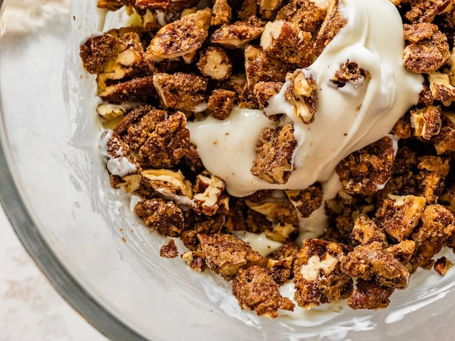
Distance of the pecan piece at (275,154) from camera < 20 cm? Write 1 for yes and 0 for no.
0
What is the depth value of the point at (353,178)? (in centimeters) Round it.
Roughly 36 cm from the viewpoint.
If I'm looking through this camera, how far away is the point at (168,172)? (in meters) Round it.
0.36 m.
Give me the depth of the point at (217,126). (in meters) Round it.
Somewhere near 0.37 m.
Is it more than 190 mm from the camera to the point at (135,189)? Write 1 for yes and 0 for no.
1
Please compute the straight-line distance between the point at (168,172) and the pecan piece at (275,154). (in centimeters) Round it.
About 4 cm, straight-line.
